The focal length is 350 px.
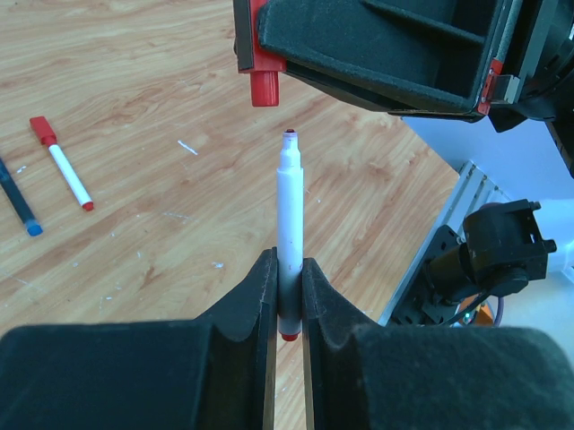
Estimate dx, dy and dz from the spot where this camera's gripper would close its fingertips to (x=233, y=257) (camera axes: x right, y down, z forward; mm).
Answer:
(-60, 22, 210)

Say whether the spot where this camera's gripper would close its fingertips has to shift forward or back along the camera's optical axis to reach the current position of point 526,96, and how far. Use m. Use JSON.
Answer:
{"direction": "forward", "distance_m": 0.030}

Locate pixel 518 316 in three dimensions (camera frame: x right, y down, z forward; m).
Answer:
(0.343, 0.149, 0.525)

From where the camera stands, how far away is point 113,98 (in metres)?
0.386

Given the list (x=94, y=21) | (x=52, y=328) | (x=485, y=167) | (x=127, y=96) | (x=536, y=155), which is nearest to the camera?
(x=52, y=328)

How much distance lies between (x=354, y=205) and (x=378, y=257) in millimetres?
77

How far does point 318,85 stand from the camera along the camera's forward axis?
13.2 centimetres

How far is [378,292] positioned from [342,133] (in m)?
0.248

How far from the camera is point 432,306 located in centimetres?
43.3

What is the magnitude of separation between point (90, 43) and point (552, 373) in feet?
1.670

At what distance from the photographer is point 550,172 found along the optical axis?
60.8 cm

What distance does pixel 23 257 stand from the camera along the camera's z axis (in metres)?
0.279

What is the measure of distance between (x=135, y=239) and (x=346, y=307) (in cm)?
28.4

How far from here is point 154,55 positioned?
44.4 cm

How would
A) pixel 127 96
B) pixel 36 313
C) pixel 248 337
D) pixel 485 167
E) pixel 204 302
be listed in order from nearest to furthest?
1. pixel 248 337
2. pixel 36 313
3. pixel 204 302
4. pixel 127 96
5. pixel 485 167

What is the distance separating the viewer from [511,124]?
231 millimetres

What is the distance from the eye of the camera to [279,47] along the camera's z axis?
0.098 metres

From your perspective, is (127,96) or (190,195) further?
(127,96)

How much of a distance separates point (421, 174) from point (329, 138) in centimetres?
17.4

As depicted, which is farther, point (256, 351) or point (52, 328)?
point (256, 351)

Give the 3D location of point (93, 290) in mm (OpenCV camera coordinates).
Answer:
(-166, 60, 289)

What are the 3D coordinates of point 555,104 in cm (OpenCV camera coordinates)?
(14.3, -6.2, 18.8)

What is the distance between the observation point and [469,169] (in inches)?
25.93

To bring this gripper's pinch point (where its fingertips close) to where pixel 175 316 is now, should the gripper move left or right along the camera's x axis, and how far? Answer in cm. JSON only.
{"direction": "left", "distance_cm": 10.3}

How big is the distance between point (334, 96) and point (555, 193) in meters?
0.660

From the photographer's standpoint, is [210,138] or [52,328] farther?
[210,138]

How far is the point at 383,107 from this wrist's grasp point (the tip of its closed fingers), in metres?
0.076
